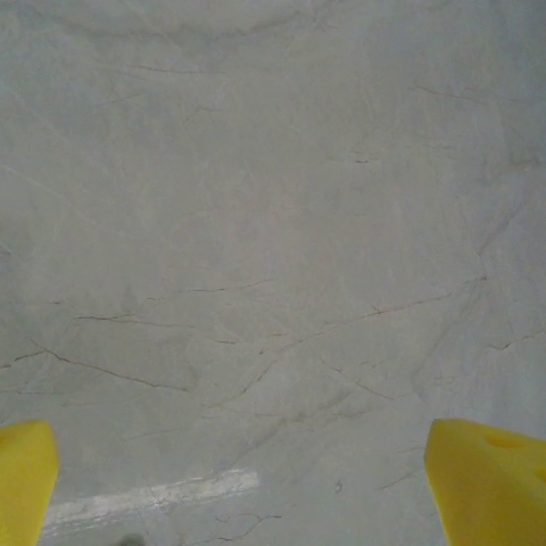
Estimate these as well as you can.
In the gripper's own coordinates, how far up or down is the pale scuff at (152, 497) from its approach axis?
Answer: Down: 0.089 meters.
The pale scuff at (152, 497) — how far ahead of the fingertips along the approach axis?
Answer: 0.055 meters.
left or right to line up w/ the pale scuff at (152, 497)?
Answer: Left.
